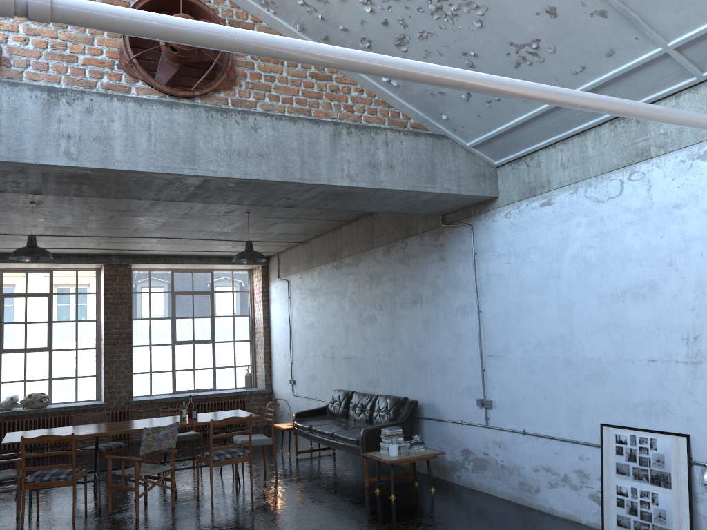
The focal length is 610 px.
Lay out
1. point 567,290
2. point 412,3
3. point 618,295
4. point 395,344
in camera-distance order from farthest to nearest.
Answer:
1. point 395,344
2. point 567,290
3. point 618,295
4. point 412,3

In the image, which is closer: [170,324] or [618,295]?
[618,295]

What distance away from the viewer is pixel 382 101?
664cm

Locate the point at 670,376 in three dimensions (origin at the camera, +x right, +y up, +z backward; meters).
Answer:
(2.64, -0.93, -5.10)

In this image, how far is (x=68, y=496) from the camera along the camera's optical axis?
812 centimetres

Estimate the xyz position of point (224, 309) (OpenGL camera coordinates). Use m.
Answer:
(-3.09, -1.07, -14.70)

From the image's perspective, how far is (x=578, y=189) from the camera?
599 centimetres

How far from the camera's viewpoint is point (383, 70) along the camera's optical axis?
272 centimetres

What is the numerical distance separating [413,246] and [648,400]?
407cm

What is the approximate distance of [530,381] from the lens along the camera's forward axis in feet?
21.6

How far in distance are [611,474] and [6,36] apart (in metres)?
6.46

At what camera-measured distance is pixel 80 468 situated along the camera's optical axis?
722 cm

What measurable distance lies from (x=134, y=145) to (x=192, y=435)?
5.55m

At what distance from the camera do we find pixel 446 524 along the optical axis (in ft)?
20.1

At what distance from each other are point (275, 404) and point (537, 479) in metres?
5.10

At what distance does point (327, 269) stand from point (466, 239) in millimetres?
4233

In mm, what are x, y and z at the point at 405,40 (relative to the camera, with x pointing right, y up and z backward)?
(482, 2077, -5659)

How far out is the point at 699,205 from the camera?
488 centimetres

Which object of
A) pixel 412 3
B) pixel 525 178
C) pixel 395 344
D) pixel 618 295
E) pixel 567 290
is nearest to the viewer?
pixel 412 3

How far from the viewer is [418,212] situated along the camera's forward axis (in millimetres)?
7701

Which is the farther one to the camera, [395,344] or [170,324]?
[170,324]

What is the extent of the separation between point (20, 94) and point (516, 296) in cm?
516

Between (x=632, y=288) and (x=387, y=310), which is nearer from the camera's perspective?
(x=632, y=288)
